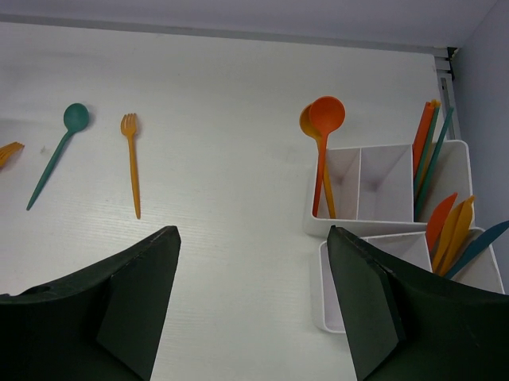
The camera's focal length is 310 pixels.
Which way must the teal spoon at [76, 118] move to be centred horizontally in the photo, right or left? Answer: right
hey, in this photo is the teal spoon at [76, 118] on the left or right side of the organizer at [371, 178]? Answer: left
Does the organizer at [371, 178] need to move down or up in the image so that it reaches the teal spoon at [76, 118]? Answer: up
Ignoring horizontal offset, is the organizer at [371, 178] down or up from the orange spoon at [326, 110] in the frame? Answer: down
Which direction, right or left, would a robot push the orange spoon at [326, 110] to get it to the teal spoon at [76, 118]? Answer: left
